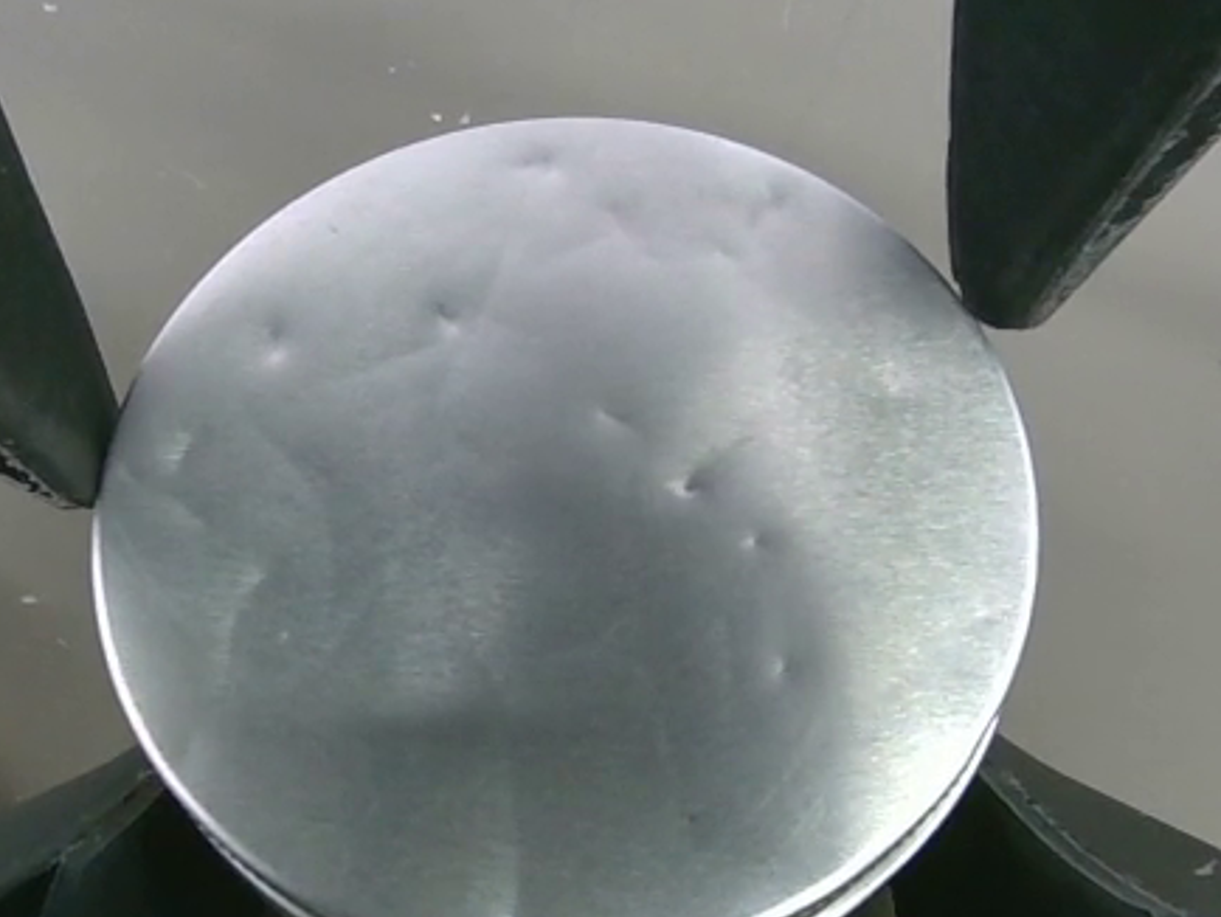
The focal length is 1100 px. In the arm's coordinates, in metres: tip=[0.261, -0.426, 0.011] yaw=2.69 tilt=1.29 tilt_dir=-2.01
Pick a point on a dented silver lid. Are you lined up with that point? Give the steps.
Dented silver lid: pixel (558, 538)
Where the gripper would land, going straight down: (578, 680)
Offset right in the picture ≈ 0.000 m
Offset up in the picture ≈ -0.008 m (as if seen from straight overhead; perspective puts the point's pixel above the landing spot)
Picture right, in the arm's axes = (cos(yaw), sin(yaw)) = (cos(2.69), sin(2.69)) = (-0.900, 0.436)
Picture up, in the arm's axes = (-sin(yaw), cos(yaw)) = (-0.436, -0.900)
Move = offset right * picture right + offset up * picture up = 0.000 * (-0.900, 0.436) + (-0.008) * (-0.436, -0.900) = (0.003, 0.007) m
Goal = tip + move = (0.261, -0.426) + (0.003, 0.007) = (0.264, -0.419) m
Distance to move = sqrt(0.003^2 + 0.007^2) = 0.008 m
Lined up (within 0.02 m)? 0.008 < 0.02, so yes
